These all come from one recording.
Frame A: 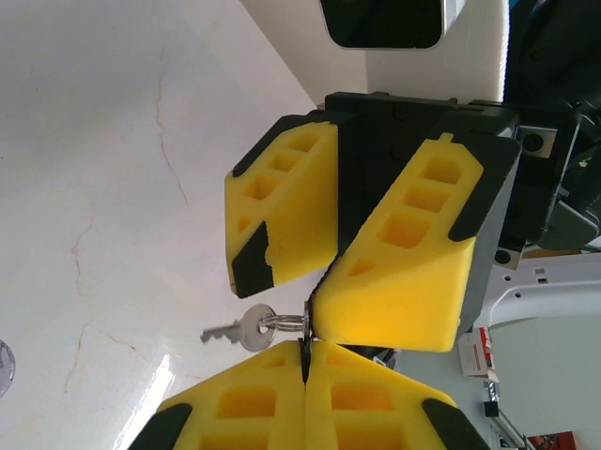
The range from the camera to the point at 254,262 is 10.6 cm.
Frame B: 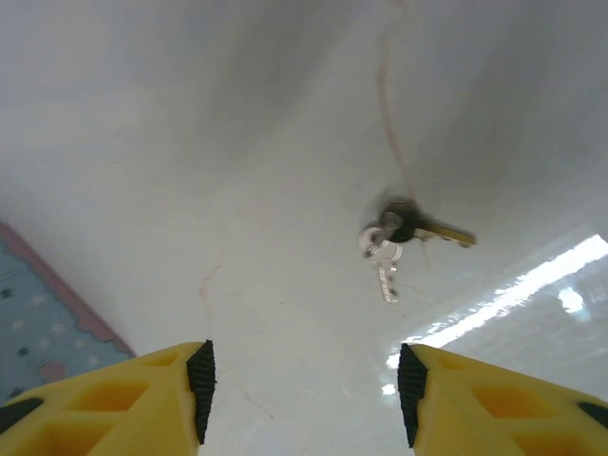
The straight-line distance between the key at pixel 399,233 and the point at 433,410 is 6.2 cm.
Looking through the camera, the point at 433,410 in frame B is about 7.2 cm away.
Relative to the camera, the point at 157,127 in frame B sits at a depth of 14.6 cm.
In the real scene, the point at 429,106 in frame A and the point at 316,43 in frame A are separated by 48.2 cm, point to point.
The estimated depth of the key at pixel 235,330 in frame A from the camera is 32.2 cm.
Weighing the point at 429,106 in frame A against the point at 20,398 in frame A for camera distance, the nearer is the point at 429,106 in frame A.
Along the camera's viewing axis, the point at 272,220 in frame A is 10.8 cm out.
